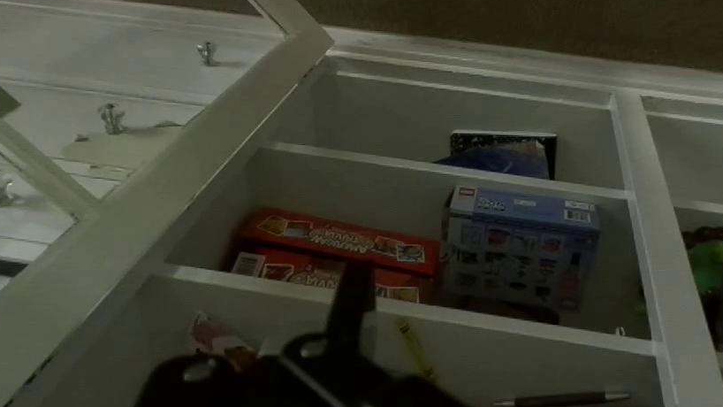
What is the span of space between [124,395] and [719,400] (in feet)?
1.891

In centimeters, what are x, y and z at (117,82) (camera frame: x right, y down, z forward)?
(-34.4, -17.2, 96.4)

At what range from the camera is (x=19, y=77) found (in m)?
0.991

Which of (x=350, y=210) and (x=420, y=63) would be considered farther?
(x=420, y=63)

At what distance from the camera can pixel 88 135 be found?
31.05 inches

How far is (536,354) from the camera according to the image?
0.618 metres

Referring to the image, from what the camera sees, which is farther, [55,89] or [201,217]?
[55,89]

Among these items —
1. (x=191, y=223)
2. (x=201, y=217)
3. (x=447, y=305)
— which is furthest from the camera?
(x=447, y=305)

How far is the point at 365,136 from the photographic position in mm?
1227

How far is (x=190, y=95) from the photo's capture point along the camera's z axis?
901mm

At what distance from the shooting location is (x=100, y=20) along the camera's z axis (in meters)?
1.252

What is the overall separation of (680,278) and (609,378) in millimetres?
130

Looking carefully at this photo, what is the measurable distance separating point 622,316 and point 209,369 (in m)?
0.888

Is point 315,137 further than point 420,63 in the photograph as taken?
Yes

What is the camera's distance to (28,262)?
596 millimetres

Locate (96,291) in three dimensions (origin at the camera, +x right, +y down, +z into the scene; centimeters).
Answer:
(-22.0, 7.4, 57.3)

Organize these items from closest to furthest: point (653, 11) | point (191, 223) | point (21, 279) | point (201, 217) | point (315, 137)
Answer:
point (21, 279), point (191, 223), point (201, 217), point (653, 11), point (315, 137)

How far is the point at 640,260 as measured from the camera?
689mm

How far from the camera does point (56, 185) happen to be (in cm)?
61.2

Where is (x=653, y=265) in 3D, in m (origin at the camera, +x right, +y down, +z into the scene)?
(0.308, 0.066, 0.657)

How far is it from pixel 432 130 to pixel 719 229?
0.538m

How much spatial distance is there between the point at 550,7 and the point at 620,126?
0.949 feet

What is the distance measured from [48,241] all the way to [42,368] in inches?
5.60
